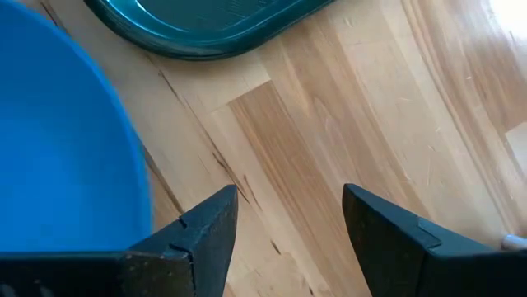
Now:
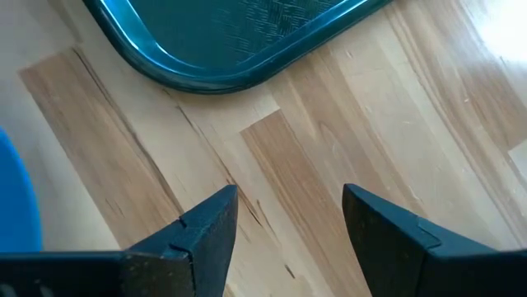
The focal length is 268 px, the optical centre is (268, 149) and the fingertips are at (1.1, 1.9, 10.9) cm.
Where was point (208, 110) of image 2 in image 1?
[194, 79]
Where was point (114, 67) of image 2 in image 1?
[92, 28]
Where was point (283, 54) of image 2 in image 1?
[277, 18]
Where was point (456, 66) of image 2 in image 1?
[462, 40]
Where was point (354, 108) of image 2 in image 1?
[350, 81]
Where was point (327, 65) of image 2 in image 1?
[323, 32]
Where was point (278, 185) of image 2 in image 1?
[266, 160]
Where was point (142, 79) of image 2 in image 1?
[124, 43]
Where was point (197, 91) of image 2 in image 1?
[180, 57]
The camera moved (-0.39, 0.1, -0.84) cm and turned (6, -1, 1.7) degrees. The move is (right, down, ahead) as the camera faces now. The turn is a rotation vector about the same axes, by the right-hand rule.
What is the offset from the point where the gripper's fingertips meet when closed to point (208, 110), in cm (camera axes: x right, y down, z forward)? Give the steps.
Same point in image 1: (194, 79)
Lens distortion: small
Corrected for the turn = (194, 79) rotated by (-6, 1, -1.7) degrees = (199, 111)
Parallax in x = 199 - 208 = -9 px, too small to triangulate
Depth by eye ≈ 17.4 cm
Right of the camera = (x - centre x) * depth / focal length = (208 - 268) * 17.4 / 268 = -3.9 cm
Down from the camera = (y - centre y) * depth / focal length = (110 - 149) * 17.4 / 268 = -2.5 cm
From the fingertips = (right, down, depth) - fingertips = (-3.9, -2.5, 17.4) - (1.1, 1.9, 10.9) = (-5.0, -4.4, 6.5) cm
Between the fingers? no
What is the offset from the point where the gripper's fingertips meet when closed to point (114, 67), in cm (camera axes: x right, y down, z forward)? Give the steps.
Same point in image 1: (92, 28)
Lens distortion: small, but the parallax is too slight for a reliable depth
Depth by eye ≈ 16.9 cm
Right of the camera = (x - centre x) * depth / focal length = (114 - 268) * 16.9 / 268 = -9.7 cm
Down from the camera = (y - centre y) * depth / focal length = (67 - 149) * 16.9 / 268 = -5.2 cm
From the fingertips = (right, down, depth) - fingertips = (-9.7, -5.2, 16.9) - (1.1, 1.9, 10.9) = (-10.8, -7.1, 6.0) cm
Between the fingers? no
